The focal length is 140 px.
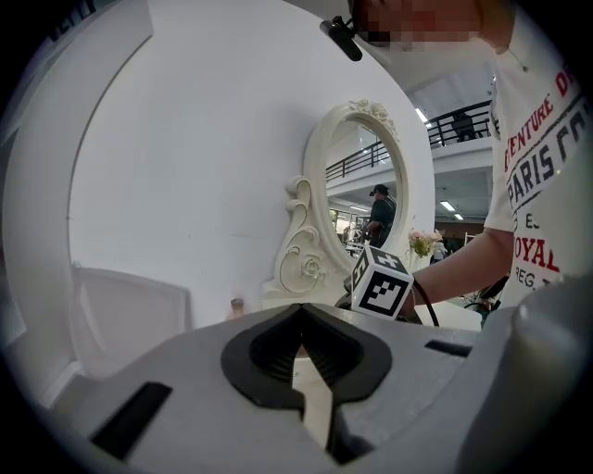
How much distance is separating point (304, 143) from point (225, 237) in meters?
0.361

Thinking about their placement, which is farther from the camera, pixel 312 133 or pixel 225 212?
pixel 312 133

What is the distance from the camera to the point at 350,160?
0.481m

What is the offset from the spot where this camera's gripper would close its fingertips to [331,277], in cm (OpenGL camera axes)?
(9.7, -7.6, -31.3)

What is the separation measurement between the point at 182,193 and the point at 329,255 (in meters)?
0.433

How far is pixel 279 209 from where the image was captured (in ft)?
1.249

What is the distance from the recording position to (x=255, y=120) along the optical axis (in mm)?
328

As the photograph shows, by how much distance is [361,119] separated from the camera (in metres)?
0.439

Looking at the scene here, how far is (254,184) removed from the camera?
351 mm

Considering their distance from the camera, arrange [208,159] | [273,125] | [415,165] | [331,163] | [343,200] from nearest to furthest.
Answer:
[208,159] < [273,125] < [331,163] < [343,200] < [415,165]

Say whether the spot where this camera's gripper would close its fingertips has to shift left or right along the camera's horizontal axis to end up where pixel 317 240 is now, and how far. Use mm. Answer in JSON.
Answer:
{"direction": "right", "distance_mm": 46}

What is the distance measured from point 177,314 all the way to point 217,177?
35.8cm

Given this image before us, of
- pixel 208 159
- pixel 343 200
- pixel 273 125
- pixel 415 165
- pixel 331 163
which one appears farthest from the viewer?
pixel 415 165

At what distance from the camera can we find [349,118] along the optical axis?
410 mm

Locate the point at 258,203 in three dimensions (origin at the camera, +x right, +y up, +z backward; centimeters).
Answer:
(-10.3, 8.8, -36.0)

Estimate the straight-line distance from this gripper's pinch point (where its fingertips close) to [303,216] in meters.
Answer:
0.276

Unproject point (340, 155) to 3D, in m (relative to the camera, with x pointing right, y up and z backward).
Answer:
(0.150, 0.286, -0.442)

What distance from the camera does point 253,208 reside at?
0.357 m

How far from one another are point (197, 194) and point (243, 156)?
154 mm

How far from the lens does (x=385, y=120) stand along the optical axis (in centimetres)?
43.9

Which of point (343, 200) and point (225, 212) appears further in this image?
point (343, 200)

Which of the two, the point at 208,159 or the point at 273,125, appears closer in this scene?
the point at 208,159

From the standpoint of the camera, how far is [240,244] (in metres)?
0.352

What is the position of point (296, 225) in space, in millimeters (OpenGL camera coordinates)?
(-4, 28, -369)

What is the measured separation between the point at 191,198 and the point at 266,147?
242 mm

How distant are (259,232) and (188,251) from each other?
19.4 centimetres

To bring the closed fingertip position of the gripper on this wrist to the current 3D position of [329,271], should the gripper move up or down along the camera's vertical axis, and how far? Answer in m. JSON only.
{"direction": "down", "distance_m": 0.056}
